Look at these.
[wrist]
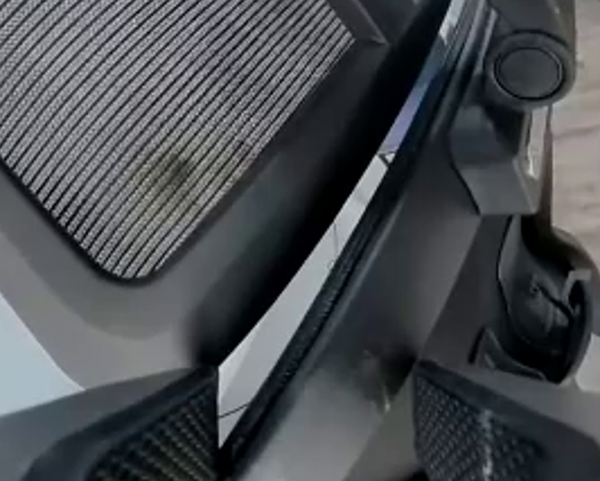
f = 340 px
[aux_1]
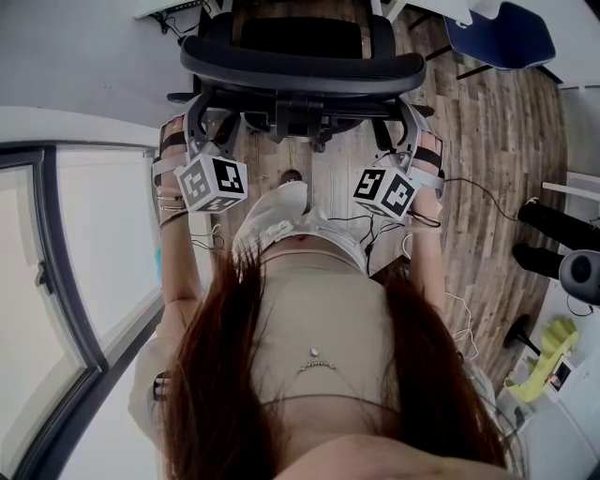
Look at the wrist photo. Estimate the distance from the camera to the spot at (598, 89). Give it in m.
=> 1.031 meters.
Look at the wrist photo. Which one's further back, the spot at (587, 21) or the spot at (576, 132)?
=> The spot at (587, 21) is the farther one.
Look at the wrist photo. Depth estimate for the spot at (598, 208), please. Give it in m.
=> The depth is 0.878 meters.
